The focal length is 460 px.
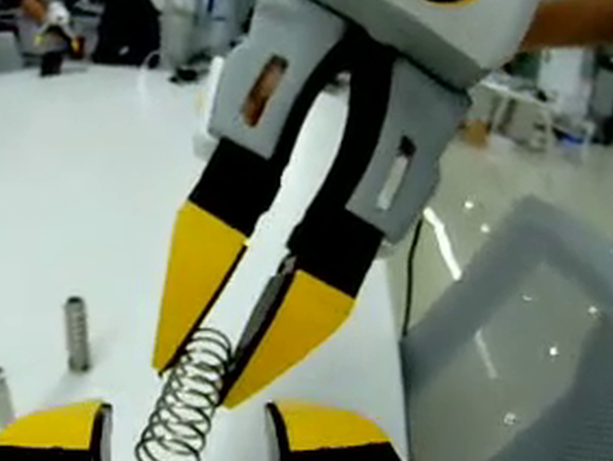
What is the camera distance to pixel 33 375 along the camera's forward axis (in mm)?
256

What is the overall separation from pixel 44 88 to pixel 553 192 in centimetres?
402.6

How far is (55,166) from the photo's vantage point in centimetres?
58.5

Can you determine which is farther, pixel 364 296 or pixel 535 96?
pixel 535 96

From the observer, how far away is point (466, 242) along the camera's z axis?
2.53 m

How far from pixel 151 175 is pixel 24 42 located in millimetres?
1239

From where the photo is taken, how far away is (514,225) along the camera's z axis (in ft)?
1.11

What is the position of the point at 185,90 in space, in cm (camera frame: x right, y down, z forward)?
(-34.7, -41.5, 127.9)

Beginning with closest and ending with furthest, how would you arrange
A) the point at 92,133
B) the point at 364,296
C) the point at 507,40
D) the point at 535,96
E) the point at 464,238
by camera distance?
the point at 507,40 → the point at 364,296 → the point at 92,133 → the point at 464,238 → the point at 535,96

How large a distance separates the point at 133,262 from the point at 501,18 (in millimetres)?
380

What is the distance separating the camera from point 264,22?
137 mm

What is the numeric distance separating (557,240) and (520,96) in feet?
16.06

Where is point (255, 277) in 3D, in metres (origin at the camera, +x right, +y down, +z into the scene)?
(-0.048, 0.044, 0.436)

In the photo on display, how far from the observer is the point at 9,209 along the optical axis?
443 millimetres

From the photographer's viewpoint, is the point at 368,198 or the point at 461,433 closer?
the point at 368,198

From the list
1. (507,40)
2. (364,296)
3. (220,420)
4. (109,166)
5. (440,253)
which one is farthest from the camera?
(440,253)

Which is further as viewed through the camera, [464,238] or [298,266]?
[464,238]

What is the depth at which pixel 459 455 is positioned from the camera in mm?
276

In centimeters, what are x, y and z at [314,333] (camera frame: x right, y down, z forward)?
(0.3, 3.0, 13.3)

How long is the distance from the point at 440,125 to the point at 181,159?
0.61 metres

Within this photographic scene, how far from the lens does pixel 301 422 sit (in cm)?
10.1

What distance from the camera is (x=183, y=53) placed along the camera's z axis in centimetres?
210.5

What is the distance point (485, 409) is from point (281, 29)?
0.899 ft
